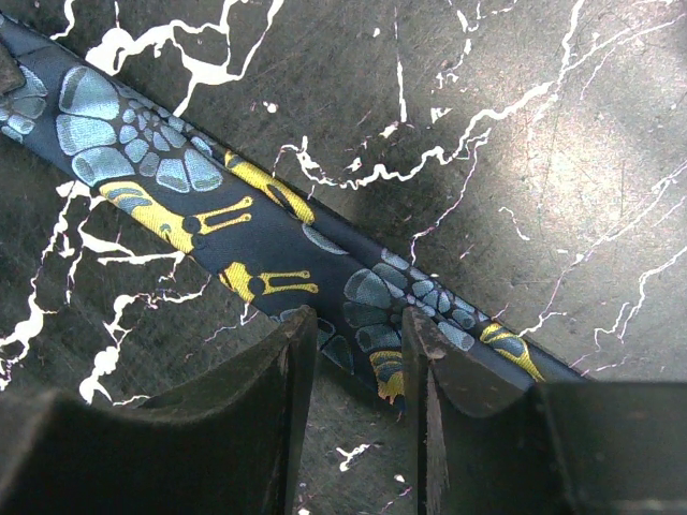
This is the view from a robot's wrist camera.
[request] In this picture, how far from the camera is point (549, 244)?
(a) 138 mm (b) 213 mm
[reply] a
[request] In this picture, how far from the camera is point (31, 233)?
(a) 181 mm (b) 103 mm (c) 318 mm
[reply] a
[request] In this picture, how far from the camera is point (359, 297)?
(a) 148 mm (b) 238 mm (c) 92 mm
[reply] a
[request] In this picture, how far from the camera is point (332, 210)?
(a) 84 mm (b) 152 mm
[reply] b
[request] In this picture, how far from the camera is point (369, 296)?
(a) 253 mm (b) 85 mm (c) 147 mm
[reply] c
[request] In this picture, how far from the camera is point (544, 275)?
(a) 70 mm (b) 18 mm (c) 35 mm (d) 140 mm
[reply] d
